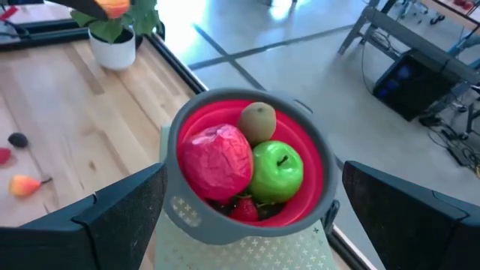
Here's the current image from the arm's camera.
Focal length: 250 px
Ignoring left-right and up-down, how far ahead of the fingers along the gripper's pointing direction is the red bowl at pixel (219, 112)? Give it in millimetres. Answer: 230 mm
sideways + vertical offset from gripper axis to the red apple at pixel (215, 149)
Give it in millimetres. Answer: Left 33 mm, down 41 mm
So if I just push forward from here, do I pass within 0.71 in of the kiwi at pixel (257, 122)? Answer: No
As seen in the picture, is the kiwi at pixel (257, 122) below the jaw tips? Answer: No
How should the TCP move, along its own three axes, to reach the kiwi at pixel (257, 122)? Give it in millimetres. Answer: Right 12 mm, down 38 mm, forward 191 mm
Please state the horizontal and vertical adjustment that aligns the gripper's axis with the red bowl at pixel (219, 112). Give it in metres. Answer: Left 0.04 m, down 0.04 m
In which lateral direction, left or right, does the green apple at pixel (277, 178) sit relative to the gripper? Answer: Right
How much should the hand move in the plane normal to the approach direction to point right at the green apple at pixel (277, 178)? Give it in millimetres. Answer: Right 33 mm, down 90 mm
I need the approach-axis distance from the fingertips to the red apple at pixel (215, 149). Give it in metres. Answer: 0.12 m
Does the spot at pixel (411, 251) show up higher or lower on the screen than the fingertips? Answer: Lower
